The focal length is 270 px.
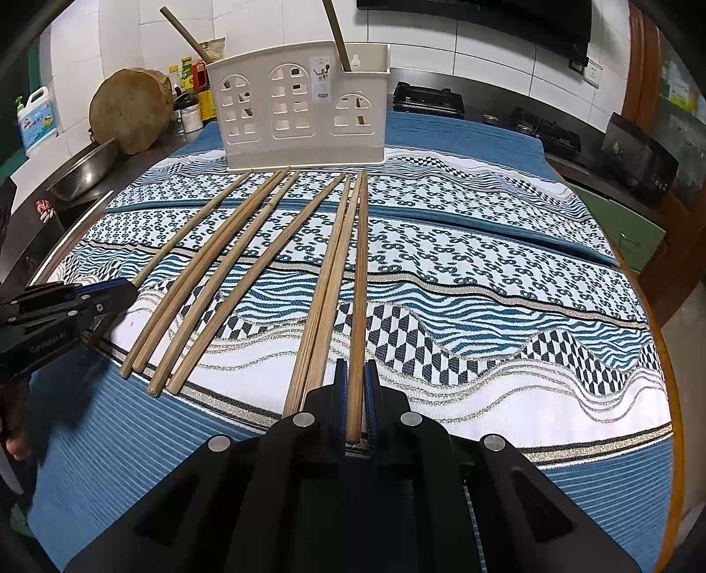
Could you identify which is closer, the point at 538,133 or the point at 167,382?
the point at 167,382

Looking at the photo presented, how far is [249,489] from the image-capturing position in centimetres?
4.8

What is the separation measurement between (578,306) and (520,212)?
0.109 metres

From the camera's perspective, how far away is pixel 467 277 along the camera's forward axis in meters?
0.166

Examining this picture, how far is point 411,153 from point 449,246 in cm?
18.3

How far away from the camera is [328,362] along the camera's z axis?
13.3cm

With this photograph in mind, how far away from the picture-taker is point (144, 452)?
0.096m

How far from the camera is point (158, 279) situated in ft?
0.564

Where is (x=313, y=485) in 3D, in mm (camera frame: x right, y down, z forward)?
(-16, 80, 96)

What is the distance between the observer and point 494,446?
2.41 inches

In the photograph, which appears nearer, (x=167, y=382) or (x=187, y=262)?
(x=167, y=382)

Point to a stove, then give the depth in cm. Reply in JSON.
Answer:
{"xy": [428, 99], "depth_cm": 60.7}

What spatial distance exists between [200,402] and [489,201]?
0.913ft

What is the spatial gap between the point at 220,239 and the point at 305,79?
17.3 centimetres

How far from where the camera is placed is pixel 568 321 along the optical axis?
142 mm

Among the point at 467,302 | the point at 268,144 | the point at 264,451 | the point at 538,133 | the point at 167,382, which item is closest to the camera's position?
the point at 264,451

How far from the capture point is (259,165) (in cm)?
27.3

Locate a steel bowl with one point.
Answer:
(84, 172)

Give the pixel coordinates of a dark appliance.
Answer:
(640, 154)

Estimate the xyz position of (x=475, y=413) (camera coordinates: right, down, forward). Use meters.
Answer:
(0.059, 0.055, 0.113)
